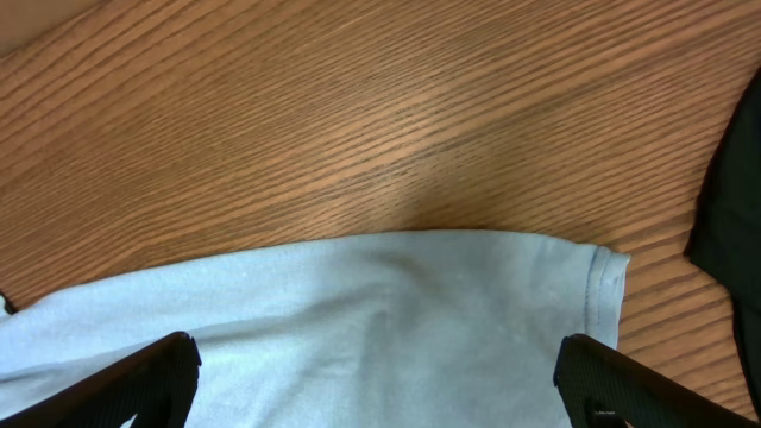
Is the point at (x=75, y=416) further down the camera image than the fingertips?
yes
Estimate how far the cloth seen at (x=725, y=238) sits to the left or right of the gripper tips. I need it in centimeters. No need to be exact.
right: 18 centimeters
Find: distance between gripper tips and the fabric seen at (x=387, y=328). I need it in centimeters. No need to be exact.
14 centimeters
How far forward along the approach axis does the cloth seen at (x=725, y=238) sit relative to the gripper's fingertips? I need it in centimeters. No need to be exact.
10 centimeters
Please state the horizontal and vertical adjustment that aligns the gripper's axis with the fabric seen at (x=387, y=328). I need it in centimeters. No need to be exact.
right: 1 centimeter, then down: 8 centimeters
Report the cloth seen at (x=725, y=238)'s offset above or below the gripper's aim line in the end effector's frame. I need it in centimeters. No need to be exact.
down: 2 centimeters
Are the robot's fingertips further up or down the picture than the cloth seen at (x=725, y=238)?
down
